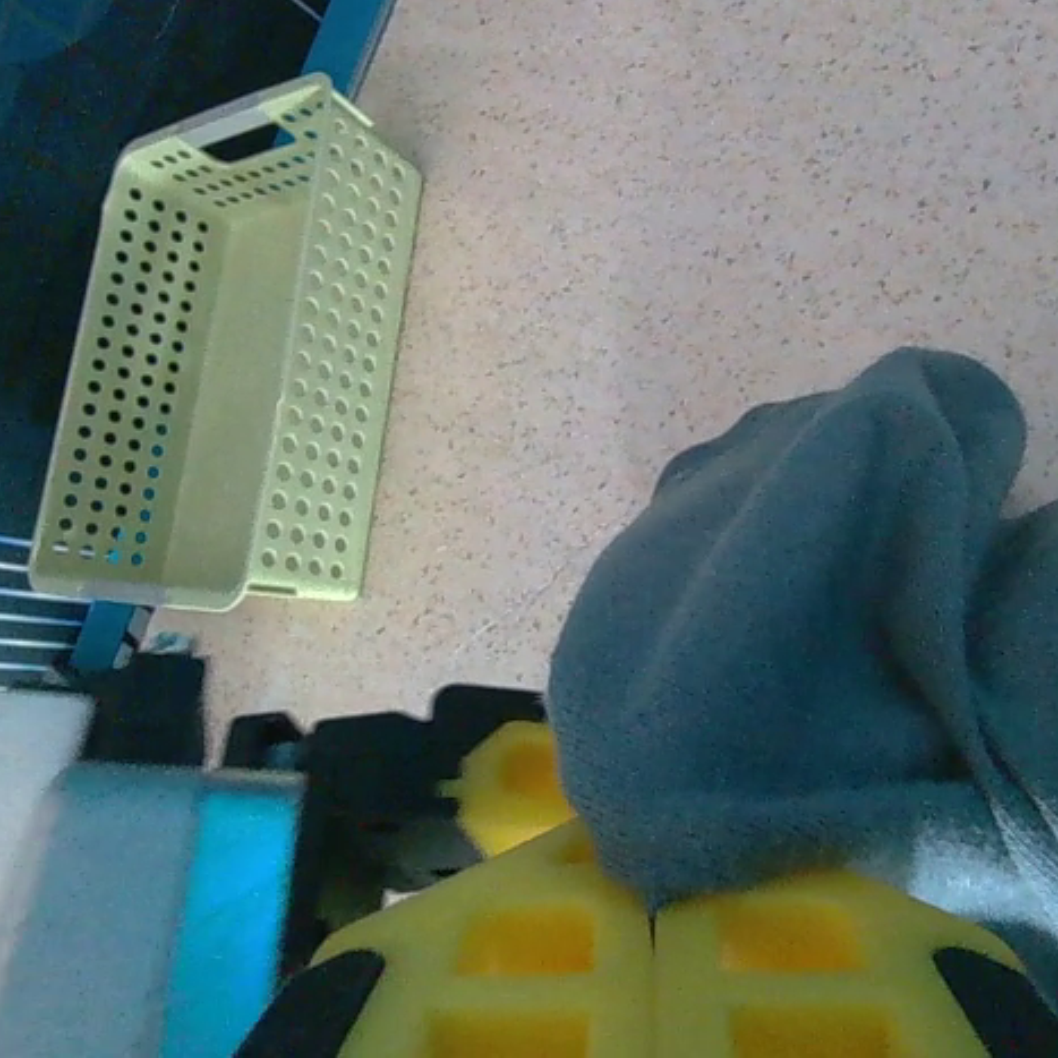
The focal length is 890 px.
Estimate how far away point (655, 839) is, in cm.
8.1
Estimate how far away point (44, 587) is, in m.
0.519
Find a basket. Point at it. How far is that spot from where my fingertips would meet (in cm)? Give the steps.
Where the fingertips would meet: at (655, 852), depth ≈ 9.3 cm
Basket: at (223, 417), depth ≈ 59.3 cm
Ahead = object depth - fingertip depth = 59.3 - 9.3 = 50.0 cm
Right of the fingertips ≈ -28.3 cm
Down from the fingertips ≈ -10.5 cm
Total distance = √(ahead² + right² + down²) = √(50.0² + (-28.3)² + (-10.5)²) = 58.4 cm
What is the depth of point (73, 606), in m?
0.644
